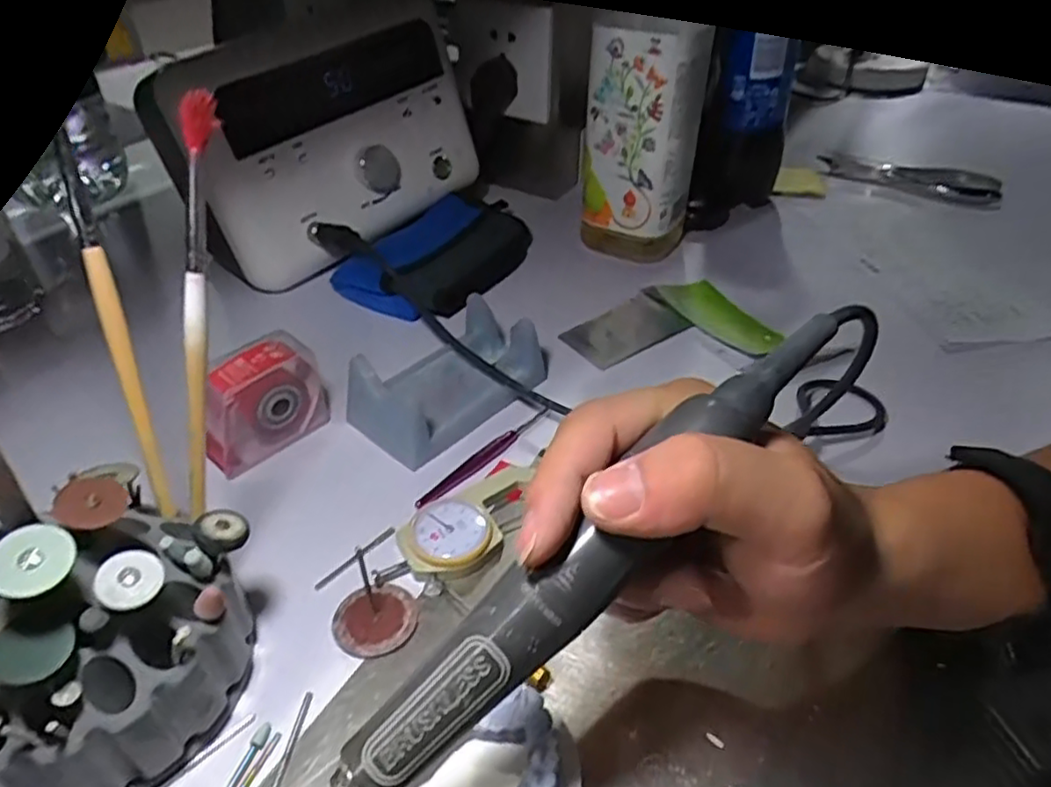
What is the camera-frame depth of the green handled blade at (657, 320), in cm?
45.7
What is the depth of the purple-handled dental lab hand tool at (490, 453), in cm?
36.2
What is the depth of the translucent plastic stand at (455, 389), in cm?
39.3
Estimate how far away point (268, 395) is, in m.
0.35
